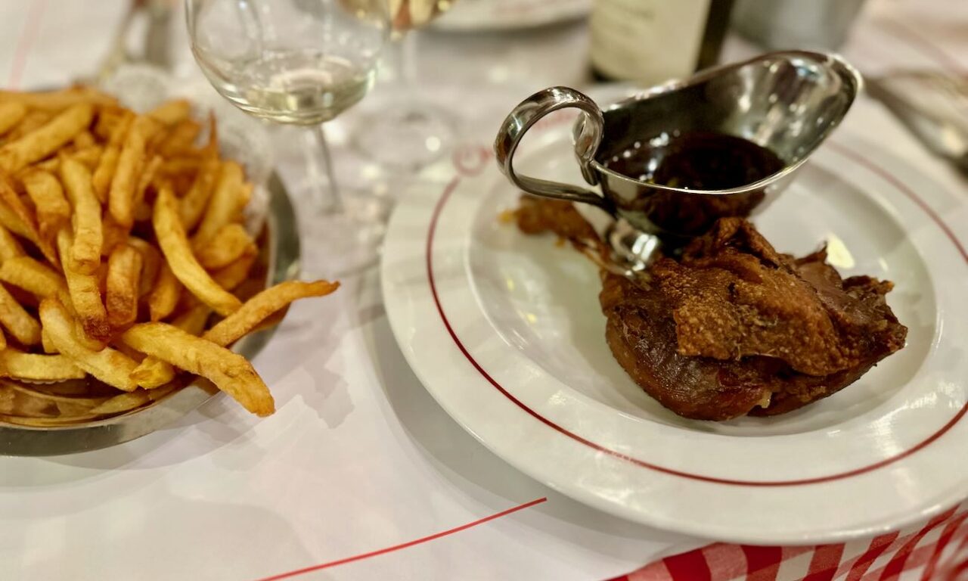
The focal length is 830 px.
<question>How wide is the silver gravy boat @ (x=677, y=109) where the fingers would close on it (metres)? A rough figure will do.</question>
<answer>0.07 metres.</answer>
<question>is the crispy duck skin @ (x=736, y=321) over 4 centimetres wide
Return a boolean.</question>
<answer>True</answer>
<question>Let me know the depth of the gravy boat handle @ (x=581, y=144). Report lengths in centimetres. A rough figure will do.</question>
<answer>32 centimetres.</answer>
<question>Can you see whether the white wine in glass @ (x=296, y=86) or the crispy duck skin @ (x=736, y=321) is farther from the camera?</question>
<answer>The white wine in glass.</answer>
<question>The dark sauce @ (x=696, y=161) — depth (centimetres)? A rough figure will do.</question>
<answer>37 centimetres.</answer>
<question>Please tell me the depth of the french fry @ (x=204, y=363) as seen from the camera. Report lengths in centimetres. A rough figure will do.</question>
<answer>29 centimetres.</answer>
